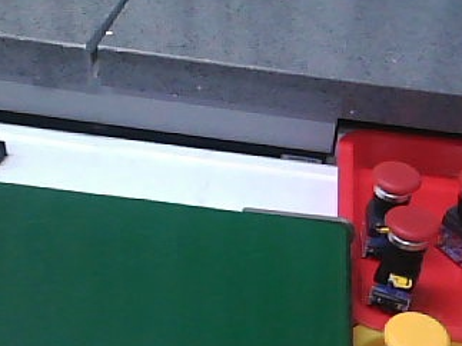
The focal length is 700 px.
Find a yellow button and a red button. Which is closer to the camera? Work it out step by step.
Yellow button: at (416, 336), depth ≈ 40.7 cm
Red button: at (398, 179), depth ≈ 52.8 cm
Compare the depths: 40.7 < 52.8
Closer: yellow button
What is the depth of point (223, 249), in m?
0.462
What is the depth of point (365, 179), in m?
0.649
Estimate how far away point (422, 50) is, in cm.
66.3
